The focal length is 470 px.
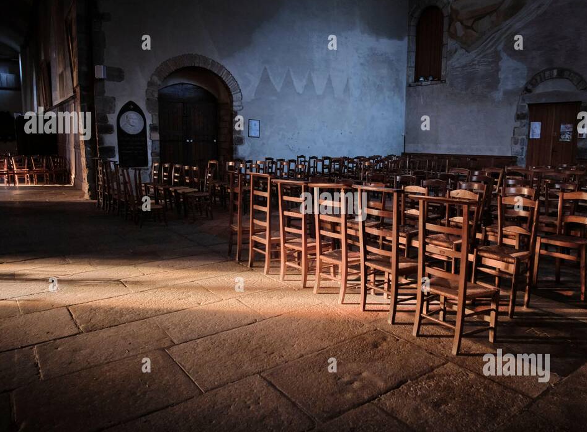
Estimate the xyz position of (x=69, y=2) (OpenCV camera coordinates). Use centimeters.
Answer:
(-445, -427, 1012)

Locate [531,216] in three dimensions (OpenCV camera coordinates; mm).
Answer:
(1806, 6, 3462)

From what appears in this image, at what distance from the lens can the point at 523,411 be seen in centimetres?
205

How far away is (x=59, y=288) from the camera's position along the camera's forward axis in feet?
13.0

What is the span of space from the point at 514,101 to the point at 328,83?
4607 mm

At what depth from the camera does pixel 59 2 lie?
37.9ft

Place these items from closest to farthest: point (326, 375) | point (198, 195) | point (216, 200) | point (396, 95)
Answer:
point (326, 375)
point (198, 195)
point (216, 200)
point (396, 95)

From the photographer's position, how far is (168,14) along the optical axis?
33.1 feet

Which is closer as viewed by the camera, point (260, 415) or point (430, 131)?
point (260, 415)

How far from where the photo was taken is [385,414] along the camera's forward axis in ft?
6.79

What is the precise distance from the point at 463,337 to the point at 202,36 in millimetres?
9441

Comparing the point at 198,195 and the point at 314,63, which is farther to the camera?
the point at 314,63

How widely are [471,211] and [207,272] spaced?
2490mm

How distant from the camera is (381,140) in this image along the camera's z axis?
13522 millimetres

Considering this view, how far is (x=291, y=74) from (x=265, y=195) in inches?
319

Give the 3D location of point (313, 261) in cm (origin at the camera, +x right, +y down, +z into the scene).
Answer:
(20, 44, 455)

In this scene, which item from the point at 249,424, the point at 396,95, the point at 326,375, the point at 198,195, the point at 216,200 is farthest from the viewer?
the point at 396,95

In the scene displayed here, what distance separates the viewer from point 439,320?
2.88m

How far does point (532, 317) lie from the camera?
10.5 feet

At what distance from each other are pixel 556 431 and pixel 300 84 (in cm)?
1083

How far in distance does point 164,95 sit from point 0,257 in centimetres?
658

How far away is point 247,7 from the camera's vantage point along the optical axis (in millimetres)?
11081
